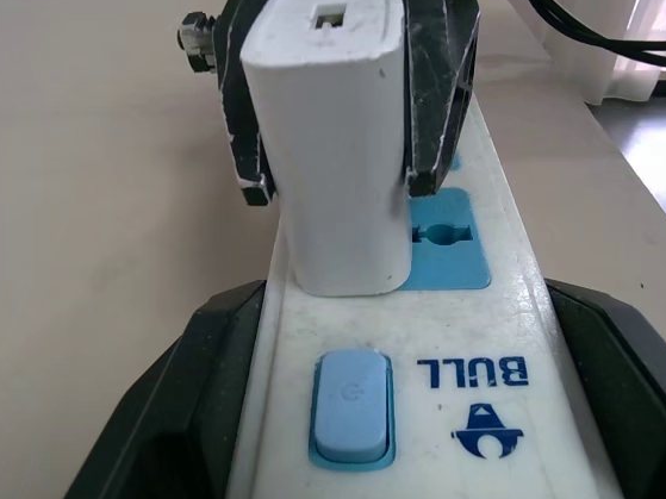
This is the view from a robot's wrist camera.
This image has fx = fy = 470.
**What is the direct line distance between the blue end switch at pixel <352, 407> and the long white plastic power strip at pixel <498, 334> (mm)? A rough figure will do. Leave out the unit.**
30

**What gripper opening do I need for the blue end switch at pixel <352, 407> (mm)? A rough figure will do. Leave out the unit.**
11

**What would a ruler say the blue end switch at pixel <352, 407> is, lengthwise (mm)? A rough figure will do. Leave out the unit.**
18

